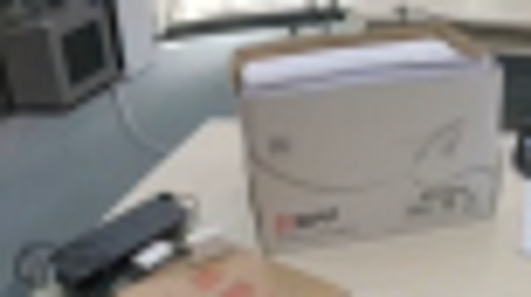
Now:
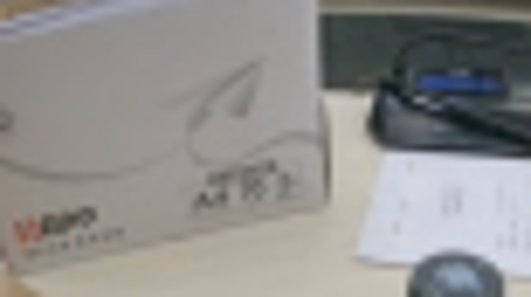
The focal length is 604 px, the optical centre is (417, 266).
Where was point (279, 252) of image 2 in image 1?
[466, 247]
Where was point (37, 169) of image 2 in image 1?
[302, 181]
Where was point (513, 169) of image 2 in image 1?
out of view
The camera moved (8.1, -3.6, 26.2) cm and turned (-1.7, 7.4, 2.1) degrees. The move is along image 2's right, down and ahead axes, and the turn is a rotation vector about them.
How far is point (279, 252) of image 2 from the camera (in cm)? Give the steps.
Same point in image 1: (466, 247)
Lens distortion: small
Corrected for the turn = (466, 247) rotated by (1.7, -7.4, -2.1) degrees = (387, 229)
Shift in x = 387 - 279 = 108 px
Pixels from centre = 387 - 417 = -30 px
Depth = (focal length * move right - pixels from centre * move ahead) / shift = (604 * 8.1 - (-30) * 26.2) / 108 = (4892.4 - (-786)) / 108 = 5678.4 / 108 = 52.6 cm
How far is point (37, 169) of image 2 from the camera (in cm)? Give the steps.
Same point in image 1: (302, 181)
Lens distortion: too large to triangulate
Depth: about 42.1 cm
